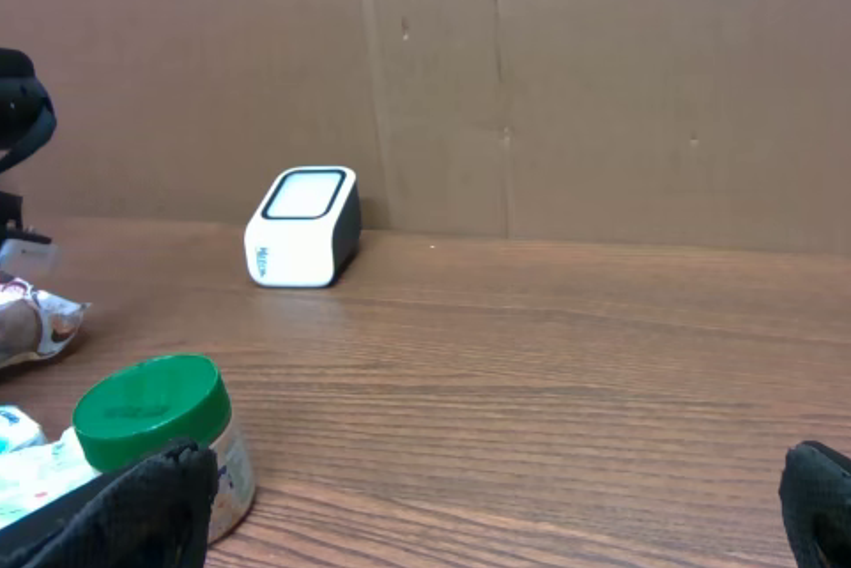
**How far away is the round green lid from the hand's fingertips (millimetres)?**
around 252mm

